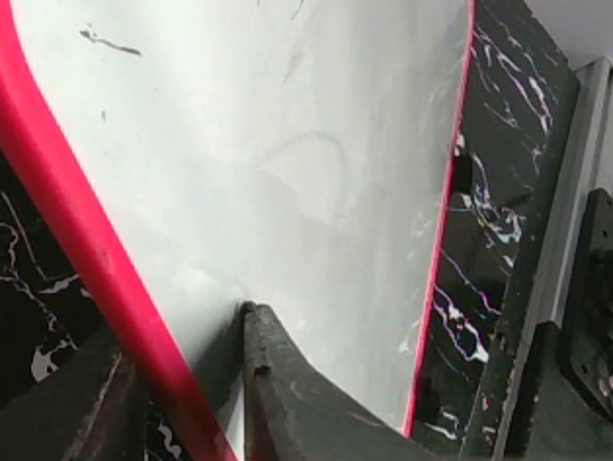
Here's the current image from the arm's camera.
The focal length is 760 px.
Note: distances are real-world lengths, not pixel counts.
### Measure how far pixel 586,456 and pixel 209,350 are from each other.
The distance is about 402 mm.

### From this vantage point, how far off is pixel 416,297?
Roughly 350 mm from the viewpoint.

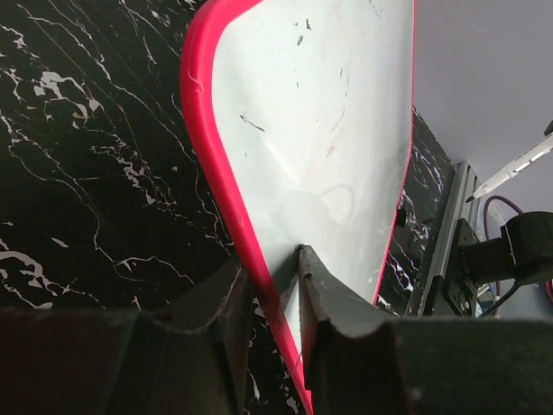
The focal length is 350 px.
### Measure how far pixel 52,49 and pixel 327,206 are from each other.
The distance is about 232 mm.

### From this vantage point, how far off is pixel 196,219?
Roughly 280 mm from the viewpoint.

